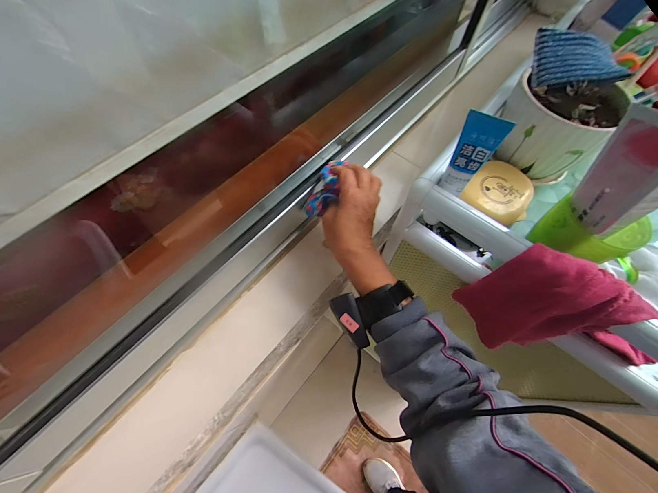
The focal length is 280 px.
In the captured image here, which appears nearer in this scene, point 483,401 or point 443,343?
point 483,401

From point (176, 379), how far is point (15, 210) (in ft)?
0.832

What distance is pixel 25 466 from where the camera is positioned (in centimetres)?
28.4

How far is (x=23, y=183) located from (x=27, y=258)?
0.892m

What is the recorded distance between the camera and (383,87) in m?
0.643

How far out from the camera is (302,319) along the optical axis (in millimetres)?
398

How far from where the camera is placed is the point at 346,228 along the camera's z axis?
1.134 feet

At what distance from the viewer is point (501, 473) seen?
0.625 feet

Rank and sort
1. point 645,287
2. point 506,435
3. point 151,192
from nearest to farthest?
1. point 506,435
2. point 645,287
3. point 151,192

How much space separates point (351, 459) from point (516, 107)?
1.130 m

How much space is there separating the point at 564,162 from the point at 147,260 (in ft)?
1.977

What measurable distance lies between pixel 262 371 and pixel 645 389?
43.8 cm

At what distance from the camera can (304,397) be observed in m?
1.032

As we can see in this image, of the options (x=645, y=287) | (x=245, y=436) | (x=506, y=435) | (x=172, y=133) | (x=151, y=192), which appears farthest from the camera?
(x=151, y=192)

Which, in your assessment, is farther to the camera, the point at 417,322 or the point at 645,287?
the point at 645,287

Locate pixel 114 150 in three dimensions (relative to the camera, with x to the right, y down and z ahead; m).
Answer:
(-0.189, -0.085, 0.244)

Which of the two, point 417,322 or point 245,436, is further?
point 245,436

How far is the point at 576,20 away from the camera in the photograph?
517 mm

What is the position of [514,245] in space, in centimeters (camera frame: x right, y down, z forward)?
(19.4, -0.1, 29.0)

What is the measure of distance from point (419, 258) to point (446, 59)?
1.359ft

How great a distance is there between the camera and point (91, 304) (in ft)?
1.244

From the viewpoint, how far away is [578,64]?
0.349 meters

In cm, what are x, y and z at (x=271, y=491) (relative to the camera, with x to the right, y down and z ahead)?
(-8.9, 38.2, 43.1)
